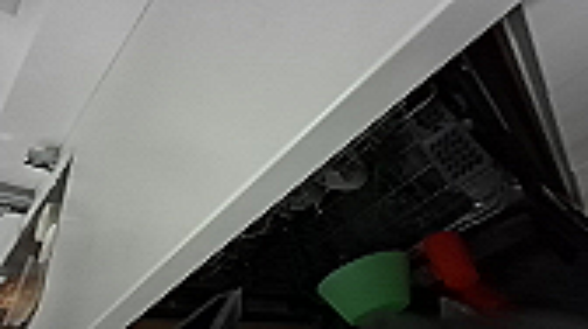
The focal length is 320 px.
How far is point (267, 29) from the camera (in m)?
0.275
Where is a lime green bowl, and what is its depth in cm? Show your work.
Pixel: (369, 285)
Opposite edges: (328, 301), (407, 274)
Size in the image = sqrt((407 - 328)**2 + (301 - 274)**2) = 83 px
True size ~ 16.4 cm
Distance = focal length * true size / size in the image = 320 * 16.4 / 83 = 63.2 cm
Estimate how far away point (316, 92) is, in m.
0.205
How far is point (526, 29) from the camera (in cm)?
20.5
